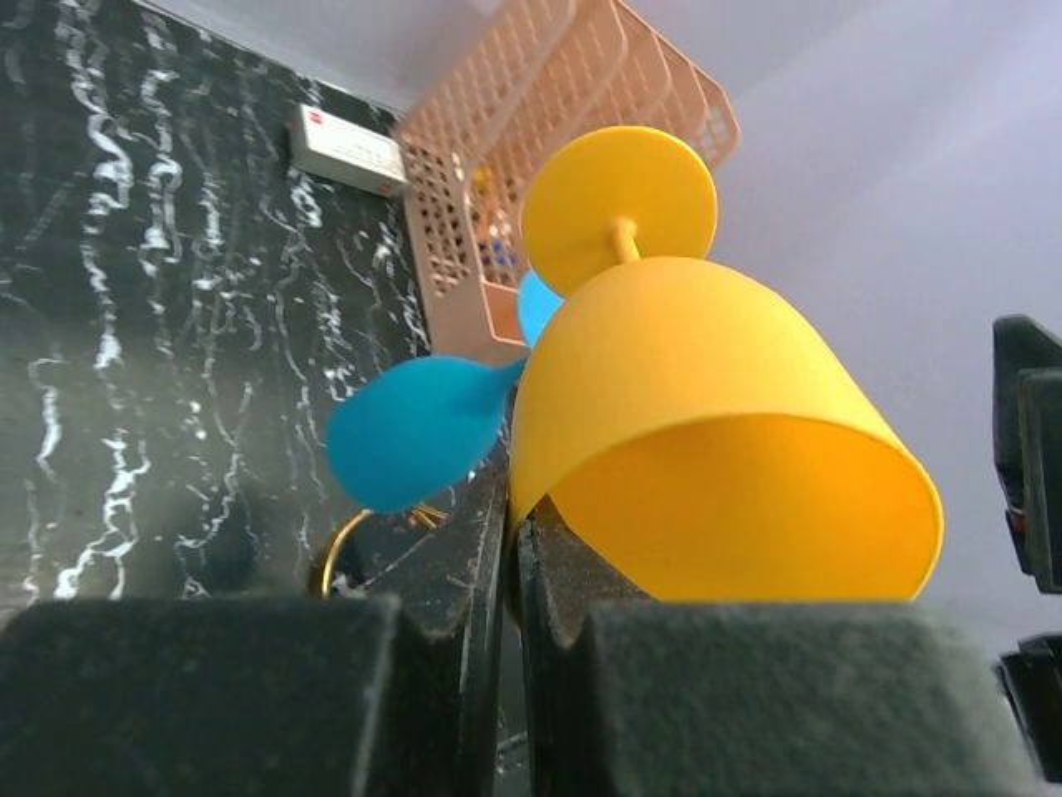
**Question:** I'd like to know the width of the small white box located at (x=337, y=150). [cm] Digits only.
**Answer:** 6.3

**Question:** Camera distance of the small white box located at (x=337, y=150) in cm? Digits only.
**Answer:** 64.2

**Question:** Estimate the physical length of the small white box located at (x=337, y=150) from the picture. [cm] Digits only.
**Answer:** 12.1

